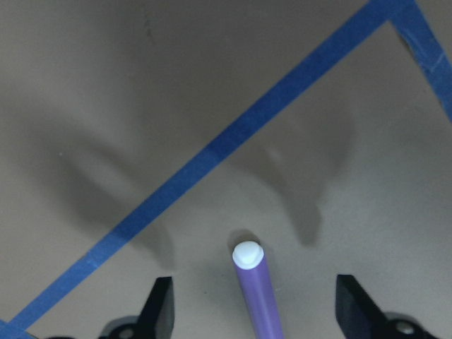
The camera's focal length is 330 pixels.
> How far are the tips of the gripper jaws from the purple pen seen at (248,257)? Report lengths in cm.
Something like 1.8 cm.
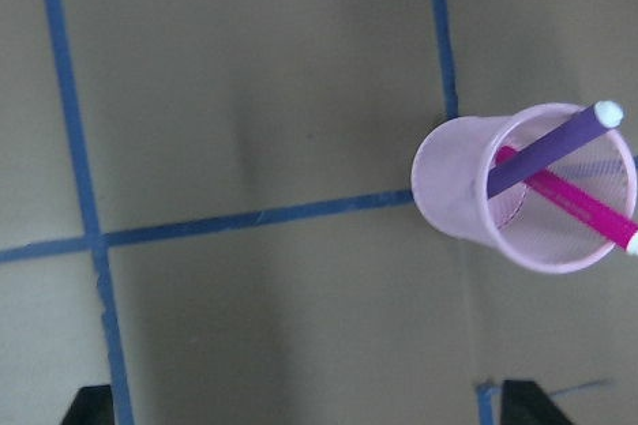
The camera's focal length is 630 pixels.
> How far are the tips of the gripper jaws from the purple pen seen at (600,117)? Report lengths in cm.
Something like 23.5 cm.
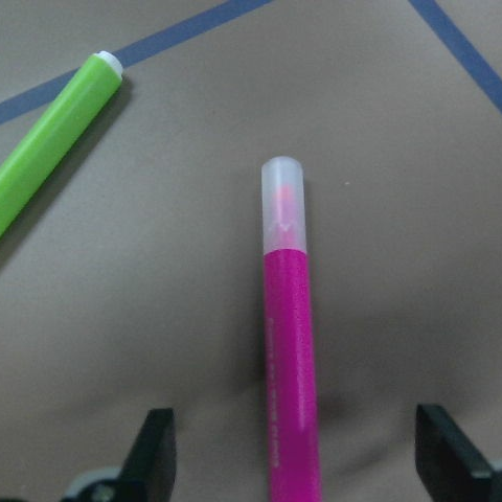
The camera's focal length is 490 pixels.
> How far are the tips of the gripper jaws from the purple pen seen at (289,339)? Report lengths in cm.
Something like 2.9 cm.
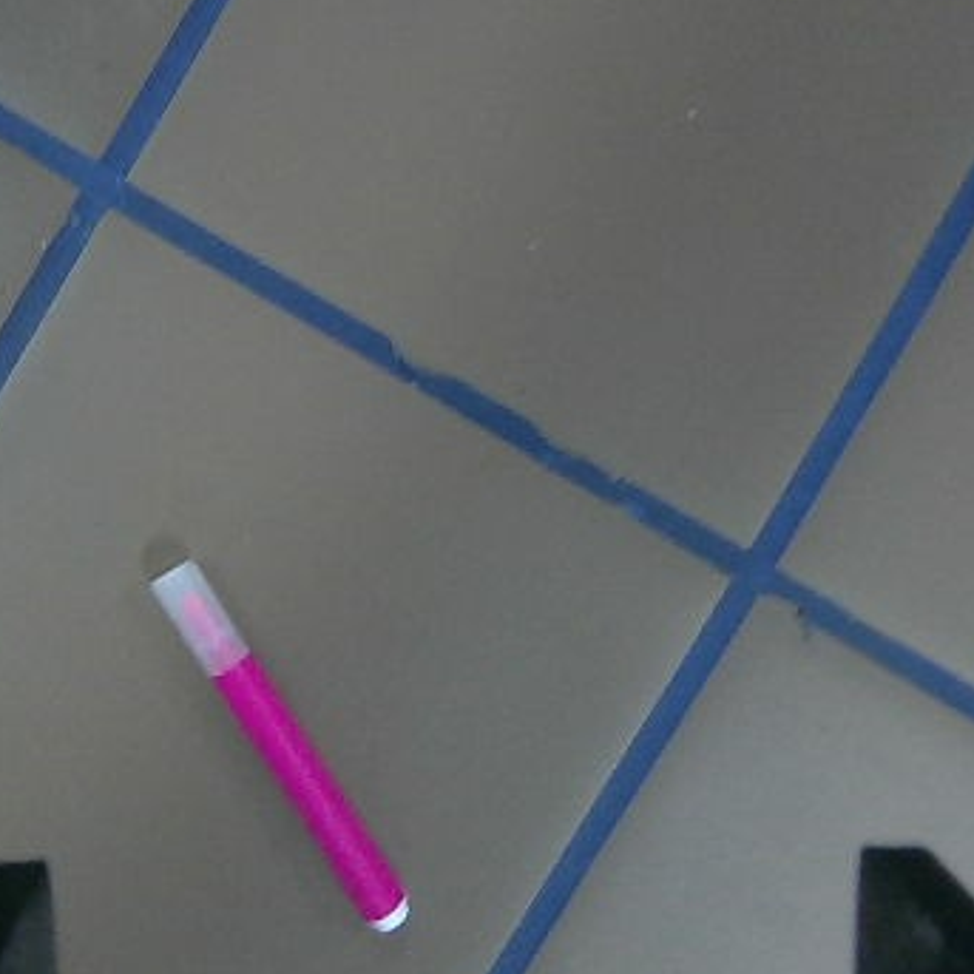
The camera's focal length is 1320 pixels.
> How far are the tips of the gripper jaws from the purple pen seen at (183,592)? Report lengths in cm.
Something like 26.4 cm.
